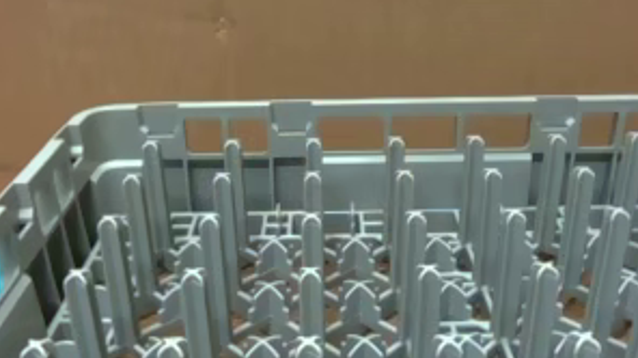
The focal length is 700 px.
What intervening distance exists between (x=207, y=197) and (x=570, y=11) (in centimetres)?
32.1

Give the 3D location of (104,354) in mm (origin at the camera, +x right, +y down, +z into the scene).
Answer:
(-101, 83, 326)

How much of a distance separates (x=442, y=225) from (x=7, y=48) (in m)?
0.402

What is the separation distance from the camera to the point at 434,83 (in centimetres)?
59.1

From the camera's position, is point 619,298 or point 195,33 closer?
point 619,298

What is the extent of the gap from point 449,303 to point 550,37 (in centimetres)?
26.2

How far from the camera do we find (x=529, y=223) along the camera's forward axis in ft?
1.678

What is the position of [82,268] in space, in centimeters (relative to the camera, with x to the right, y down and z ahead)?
(-15.3, 5.8, 45.2)

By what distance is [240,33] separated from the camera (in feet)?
1.925

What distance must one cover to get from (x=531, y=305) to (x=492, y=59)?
1.000 ft

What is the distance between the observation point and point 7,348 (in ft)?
1.116

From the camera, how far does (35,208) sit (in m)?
0.389

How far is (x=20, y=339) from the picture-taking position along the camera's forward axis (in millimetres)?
357

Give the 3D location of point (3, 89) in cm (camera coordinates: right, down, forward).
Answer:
(-28.2, -7.9, 62.5)

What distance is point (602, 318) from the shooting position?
14.94 inches

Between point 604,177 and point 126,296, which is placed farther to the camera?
point 604,177

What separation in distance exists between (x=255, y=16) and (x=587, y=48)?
0.272 meters

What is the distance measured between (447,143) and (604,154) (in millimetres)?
117

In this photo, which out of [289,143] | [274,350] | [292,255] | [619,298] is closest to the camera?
[274,350]

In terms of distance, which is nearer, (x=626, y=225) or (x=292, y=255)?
(x=626, y=225)

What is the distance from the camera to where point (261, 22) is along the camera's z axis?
58.2cm

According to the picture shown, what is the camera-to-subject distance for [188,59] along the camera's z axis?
60.0 cm

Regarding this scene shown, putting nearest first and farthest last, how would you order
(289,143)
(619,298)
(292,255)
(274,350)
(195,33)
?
(274,350)
(619,298)
(292,255)
(289,143)
(195,33)
